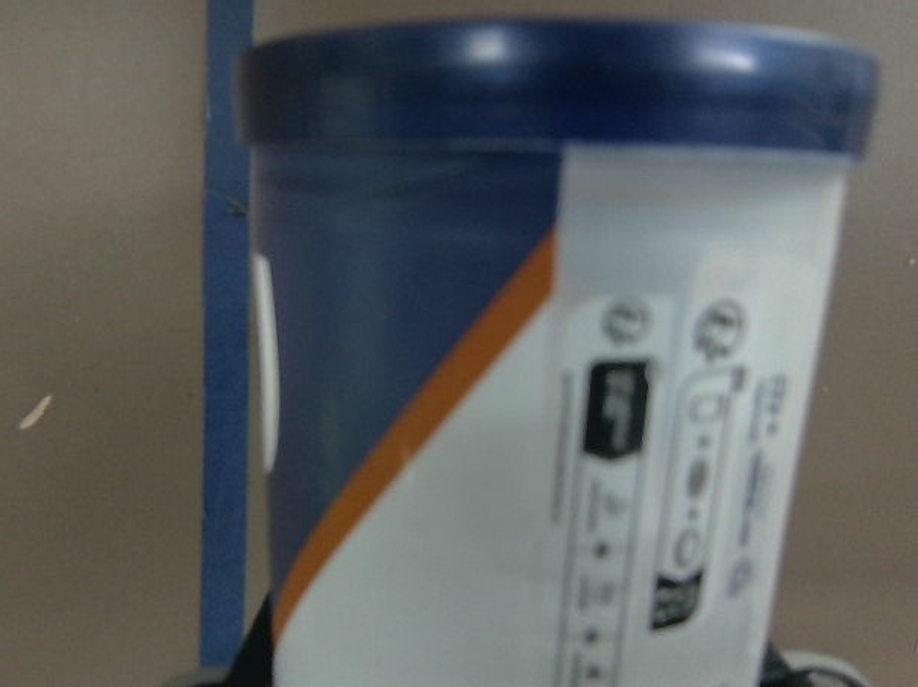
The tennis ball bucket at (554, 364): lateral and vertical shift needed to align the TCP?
0.1 cm to the right and 6.5 cm up.
